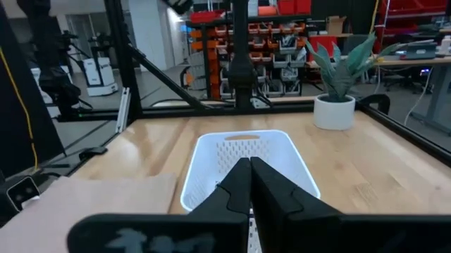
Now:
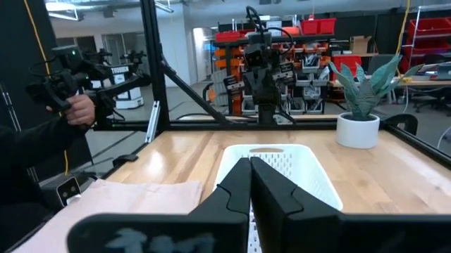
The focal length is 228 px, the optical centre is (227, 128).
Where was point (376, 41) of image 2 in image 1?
[351, 21]
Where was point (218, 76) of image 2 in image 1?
[194, 59]
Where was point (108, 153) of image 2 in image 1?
[80, 144]
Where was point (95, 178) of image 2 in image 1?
[58, 175]
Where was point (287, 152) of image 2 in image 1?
[264, 138]
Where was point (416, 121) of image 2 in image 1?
[389, 101]
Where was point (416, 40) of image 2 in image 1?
[388, 20]
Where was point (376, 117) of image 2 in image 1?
[352, 98]
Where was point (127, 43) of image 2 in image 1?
[96, 25]
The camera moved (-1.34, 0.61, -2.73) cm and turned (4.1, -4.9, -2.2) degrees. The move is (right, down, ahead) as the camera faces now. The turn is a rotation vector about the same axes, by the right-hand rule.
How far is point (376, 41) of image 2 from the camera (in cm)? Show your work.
In image 1: (351, 21)
Lens distortion: small
Without the rotation = (351, 21) rotated by (-4.1, 4.9, 2.2) degrees = (377, 41)
Parallax in x = 377 - 376 = 1 px, too small to triangulate
Depth by eye ≈ 434.8 cm
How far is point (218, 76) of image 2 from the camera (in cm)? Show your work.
In image 1: (194, 59)
Lens distortion: small
Without the rotation = (194, 59) rotated by (-4.1, 4.9, 2.2) degrees = (216, 76)
Parallax in x = 216 - 218 = -2 px, too small to triangulate
Depth by eye ≈ 325.5 cm
